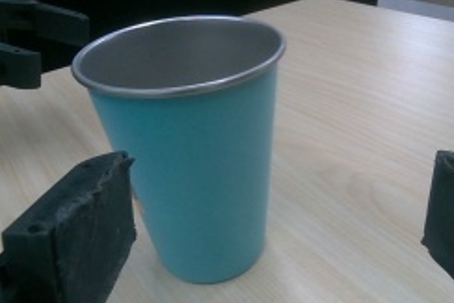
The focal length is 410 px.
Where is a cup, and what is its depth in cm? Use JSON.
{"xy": [175, 75], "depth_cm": 20.3}
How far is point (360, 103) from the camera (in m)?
0.35
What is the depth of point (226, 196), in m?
0.17
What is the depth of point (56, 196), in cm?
7.3
